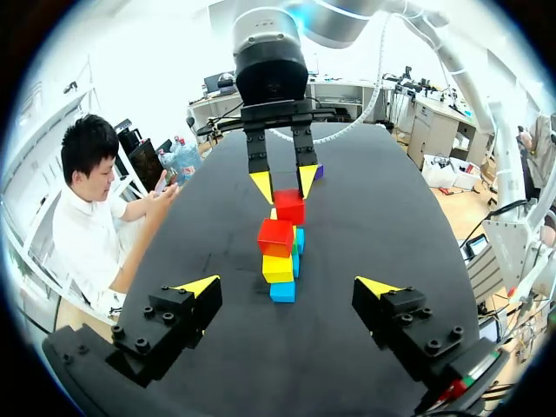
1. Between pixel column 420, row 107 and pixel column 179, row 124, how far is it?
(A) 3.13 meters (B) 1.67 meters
A
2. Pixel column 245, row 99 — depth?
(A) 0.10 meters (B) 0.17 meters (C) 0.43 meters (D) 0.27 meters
B
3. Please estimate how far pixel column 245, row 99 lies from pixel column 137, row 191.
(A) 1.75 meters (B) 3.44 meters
A
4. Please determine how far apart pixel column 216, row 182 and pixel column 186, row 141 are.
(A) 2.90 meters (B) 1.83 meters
B
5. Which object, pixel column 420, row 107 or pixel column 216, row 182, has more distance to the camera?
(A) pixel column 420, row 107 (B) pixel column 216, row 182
A
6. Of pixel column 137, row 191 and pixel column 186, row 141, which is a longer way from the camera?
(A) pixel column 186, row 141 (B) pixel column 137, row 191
A
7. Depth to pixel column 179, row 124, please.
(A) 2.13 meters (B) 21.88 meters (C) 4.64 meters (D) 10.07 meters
A
